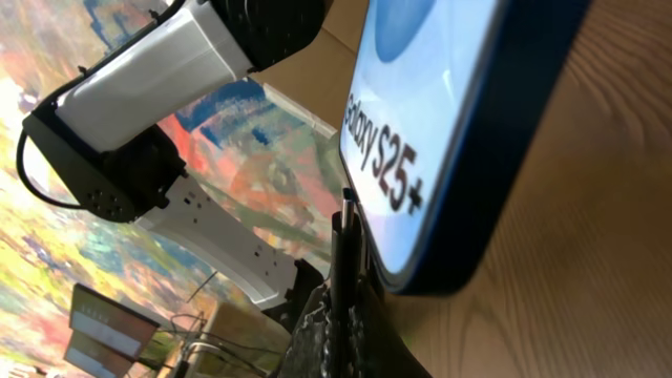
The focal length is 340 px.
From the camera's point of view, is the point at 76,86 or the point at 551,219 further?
the point at 551,219

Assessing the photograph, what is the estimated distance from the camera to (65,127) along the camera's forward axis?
271 millimetres

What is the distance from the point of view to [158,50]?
227 millimetres

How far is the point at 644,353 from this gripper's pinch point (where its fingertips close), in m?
0.275

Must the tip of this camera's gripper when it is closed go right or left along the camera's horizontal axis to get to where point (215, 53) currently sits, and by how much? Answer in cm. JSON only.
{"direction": "left", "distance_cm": 7.6}

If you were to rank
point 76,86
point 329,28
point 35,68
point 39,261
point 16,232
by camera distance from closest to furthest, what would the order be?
point 76,86 → point 329,28 → point 35,68 → point 16,232 → point 39,261

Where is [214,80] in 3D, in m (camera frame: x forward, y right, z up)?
(0.238, -0.083, 0.075)

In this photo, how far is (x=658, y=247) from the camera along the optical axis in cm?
26.3

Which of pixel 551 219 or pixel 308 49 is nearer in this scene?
pixel 551 219

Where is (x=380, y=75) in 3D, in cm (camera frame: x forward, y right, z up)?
(6.9, 1.0, 2.3)

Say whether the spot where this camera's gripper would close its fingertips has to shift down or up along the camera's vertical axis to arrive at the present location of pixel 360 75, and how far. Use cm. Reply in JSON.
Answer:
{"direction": "up", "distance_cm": 6.5}

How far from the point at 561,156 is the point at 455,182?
1.418 ft

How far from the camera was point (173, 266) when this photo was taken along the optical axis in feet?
4.416

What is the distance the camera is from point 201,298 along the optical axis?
4.791 feet

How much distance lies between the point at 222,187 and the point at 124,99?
0.869 metres

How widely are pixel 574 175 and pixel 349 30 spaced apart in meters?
0.572

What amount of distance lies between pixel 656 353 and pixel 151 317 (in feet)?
5.819

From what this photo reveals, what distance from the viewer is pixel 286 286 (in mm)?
429

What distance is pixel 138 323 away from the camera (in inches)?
52.04

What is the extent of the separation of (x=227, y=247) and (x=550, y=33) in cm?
39.7

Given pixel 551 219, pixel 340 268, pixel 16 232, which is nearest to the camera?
pixel 340 268

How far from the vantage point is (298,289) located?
44.1cm

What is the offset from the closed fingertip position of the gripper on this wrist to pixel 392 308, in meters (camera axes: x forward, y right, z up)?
(0.406, 0.087, -0.143)

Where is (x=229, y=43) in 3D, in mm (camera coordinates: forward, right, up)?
(216, -66, 91)

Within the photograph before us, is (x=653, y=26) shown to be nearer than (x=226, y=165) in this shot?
Yes

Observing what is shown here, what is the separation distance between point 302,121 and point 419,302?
615 mm

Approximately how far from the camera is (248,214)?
116.0 centimetres
